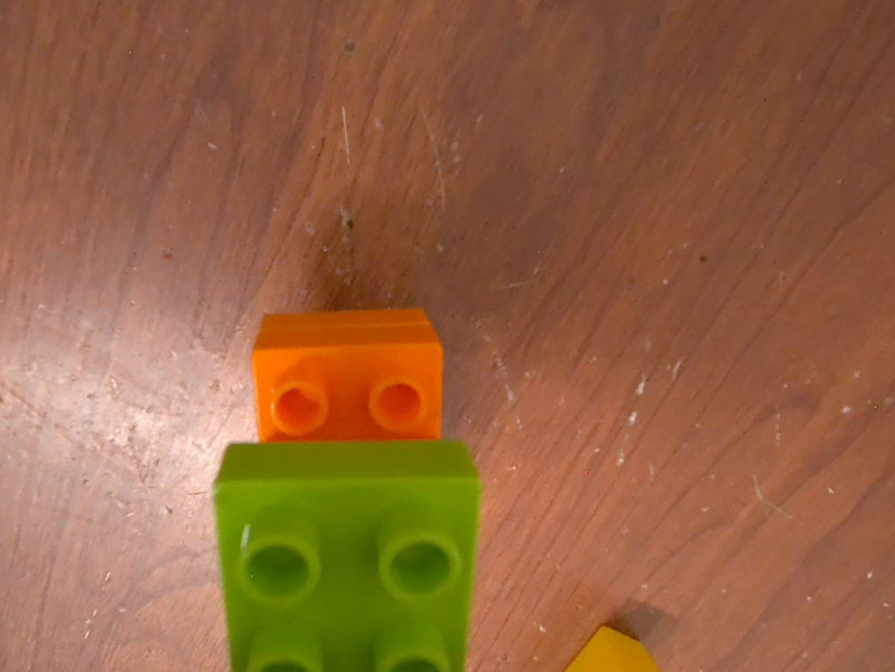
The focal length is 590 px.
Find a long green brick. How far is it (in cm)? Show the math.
Pixel: (344, 597)
Edge pixels: (231, 662), (465, 658)
Span in pixels = sqrt((465 - 231)**2 + (662 - 658)**2) = 234 px
Physical span ~ 3.2 cm
Depth = focal length * physical span / span in pixels = 590 * 3.2 / 234 = 8.1 cm
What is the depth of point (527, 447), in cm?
15.0
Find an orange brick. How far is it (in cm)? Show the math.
Pixel: (346, 376)
Edge pixels: (252, 378), (441, 373)
Span in pixels = sqrt((441 - 252)**2 + (378 - 373)**2) = 189 px
Physical span ~ 3.3 cm
Depth = focal length * physical span / span in pixels = 590 * 3.3 / 189 = 10.3 cm
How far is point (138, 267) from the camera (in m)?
0.129
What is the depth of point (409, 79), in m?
0.118
